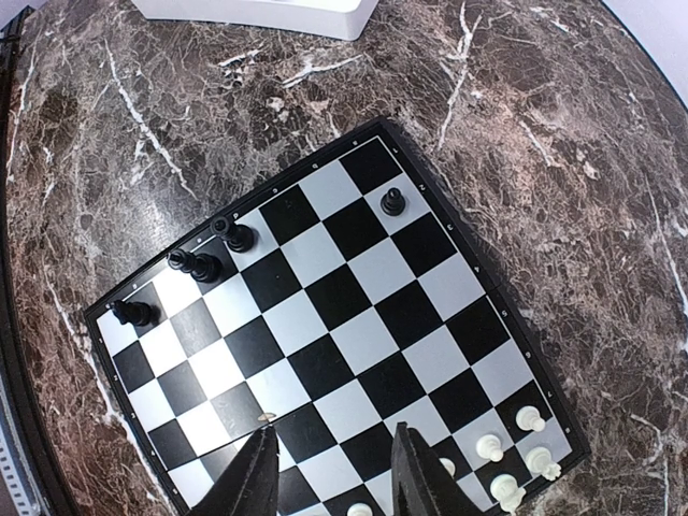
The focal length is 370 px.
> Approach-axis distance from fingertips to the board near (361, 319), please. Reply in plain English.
123 millimetres in the pointing direction.
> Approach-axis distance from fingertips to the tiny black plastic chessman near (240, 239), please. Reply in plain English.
150 millimetres in the pointing direction.
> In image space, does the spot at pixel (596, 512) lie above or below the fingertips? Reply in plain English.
In the picture, the spot at pixel (596, 512) is below the fingertips.
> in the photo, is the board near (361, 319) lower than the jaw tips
No.
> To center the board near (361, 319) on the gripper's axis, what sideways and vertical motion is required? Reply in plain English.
To center the board near (361, 319) on the tool axis, the gripper moves 16 millimetres to the right and 42 millimetres down.
